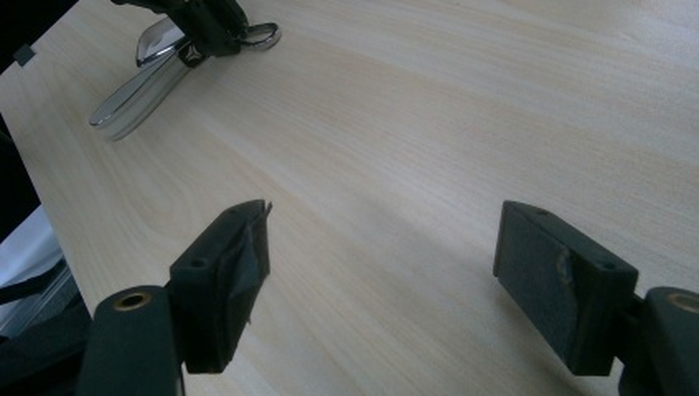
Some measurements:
As far as I can tell, the keychain at (137, 93) is 24 cm from the camera.
Of the spot at (591, 154) and the spot at (300, 76), the more remote from the camera is the spot at (300, 76).
From the viewpoint of this photo, the spot at (350, 30) is 20 cm away.
The distance from the camera to the spot at (464, 174) is 14 cm.
